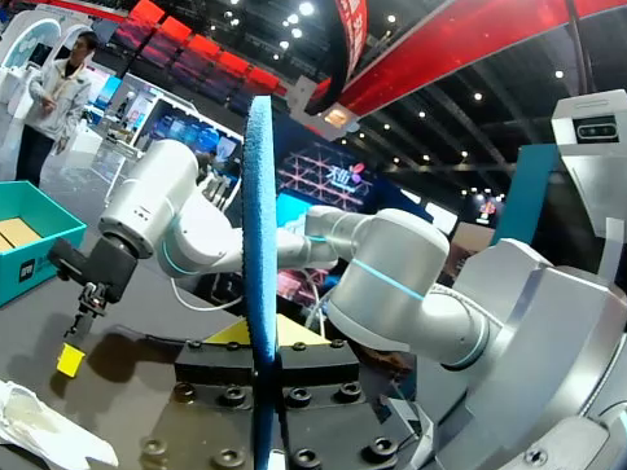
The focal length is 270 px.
| more distant: point (125, 26) or point (159, 370) | Point (125, 26) |
| more distant: point (384, 40) or point (206, 141) | Point (206, 141) |
| more distant: point (53, 231) or point (292, 25) | Point (292, 25) |
